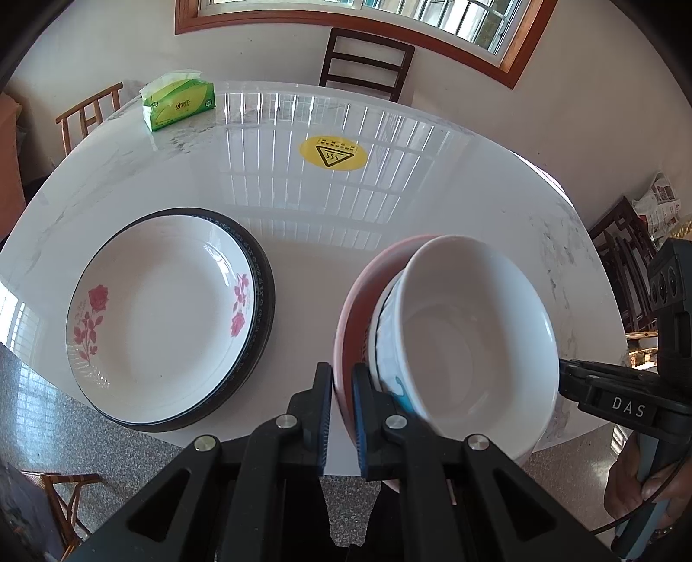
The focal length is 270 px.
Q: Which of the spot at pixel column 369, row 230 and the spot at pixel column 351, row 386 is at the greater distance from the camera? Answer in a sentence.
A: Between the spot at pixel column 369, row 230 and the spot at pixel column 351, row 386, the one lying at greater depth is the spot at pixel column 369, row 230.
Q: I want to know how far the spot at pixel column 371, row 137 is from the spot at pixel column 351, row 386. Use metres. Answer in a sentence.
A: The direct distance between the spot at pixel column 371, row 137 and the spot at pixel column 351, row 386 works out to 0.414 metres.
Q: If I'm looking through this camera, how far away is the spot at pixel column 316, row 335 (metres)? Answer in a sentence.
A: The spot at pixel column 316, row 335 sits 0.214 metres from the camera.
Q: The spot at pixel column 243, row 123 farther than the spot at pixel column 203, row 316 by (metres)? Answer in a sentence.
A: The spot at pixel column 243, row 123 is more remote from the camera than the spot at pixel column 203, row 316 by 0.162 metres.
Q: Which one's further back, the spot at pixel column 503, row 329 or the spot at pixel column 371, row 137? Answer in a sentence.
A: Between the spot at pixel column 503, row 329 and the spot at pixel column 371, row 137, the more distant from the lens is the spot at pixel column 371, row 137.
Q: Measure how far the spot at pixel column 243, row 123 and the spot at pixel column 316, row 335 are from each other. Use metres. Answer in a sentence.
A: The spot at pixel column 316, row 335 lies at a distance from the spot at pixel column 243, row 123 of about 0.375 metres.
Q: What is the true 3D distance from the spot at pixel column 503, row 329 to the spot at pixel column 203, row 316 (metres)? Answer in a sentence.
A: The vector from the spot at pixel column 503, row 329 to the spot at pixel column 203, row 316 has a length of 0.214 metres.
